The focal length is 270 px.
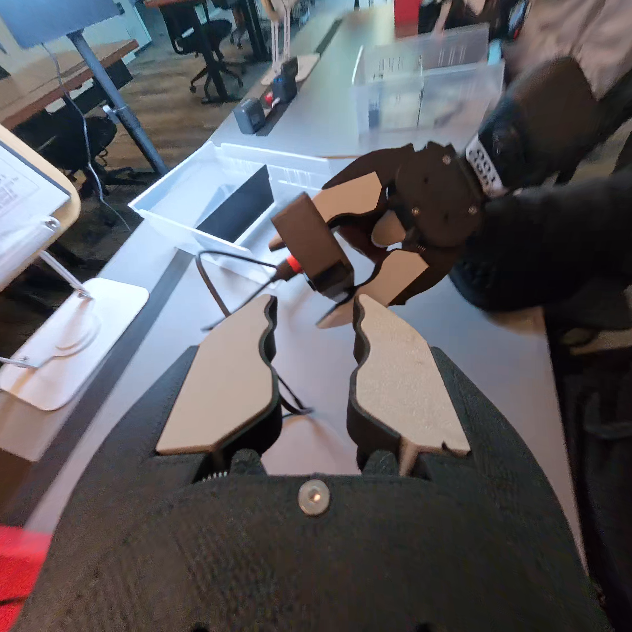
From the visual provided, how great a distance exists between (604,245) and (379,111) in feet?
1.70

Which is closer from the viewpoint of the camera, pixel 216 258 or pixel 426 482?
pixel 426 482

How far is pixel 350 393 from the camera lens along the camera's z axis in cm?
7.6

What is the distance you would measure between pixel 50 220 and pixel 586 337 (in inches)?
31.53

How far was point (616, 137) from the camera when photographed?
1.02 m

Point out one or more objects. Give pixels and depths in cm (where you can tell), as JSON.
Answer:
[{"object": "printed sheet", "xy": [20, 191], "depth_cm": 33.7}, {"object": "hub", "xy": [307, 236], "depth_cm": 14.5}, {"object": "white tray", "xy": [164, 201], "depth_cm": 49.9}, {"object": "red collar", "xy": [292, 266]}, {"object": "grey table", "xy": [484, 352], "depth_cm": 32.8}, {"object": "black slab", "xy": [239, 205], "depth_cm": 47.7}]

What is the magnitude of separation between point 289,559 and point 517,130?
0.572ft

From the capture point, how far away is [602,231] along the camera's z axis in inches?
10.83

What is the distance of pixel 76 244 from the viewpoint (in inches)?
73.25

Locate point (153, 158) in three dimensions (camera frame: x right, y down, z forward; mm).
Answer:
(-409, -395, 666)

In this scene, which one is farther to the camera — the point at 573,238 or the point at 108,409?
the point at 108,409

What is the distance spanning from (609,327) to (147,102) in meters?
4.54

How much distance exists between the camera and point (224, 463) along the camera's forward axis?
6.4 cm

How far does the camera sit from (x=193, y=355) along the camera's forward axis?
8.9 centimetres

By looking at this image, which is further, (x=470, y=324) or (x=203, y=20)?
(x=203, y=20)

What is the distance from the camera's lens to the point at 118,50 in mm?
1461

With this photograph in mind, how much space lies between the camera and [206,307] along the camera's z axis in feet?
1.45

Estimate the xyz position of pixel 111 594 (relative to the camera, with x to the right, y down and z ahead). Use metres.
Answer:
(-0.030, 0.041, 0.039)
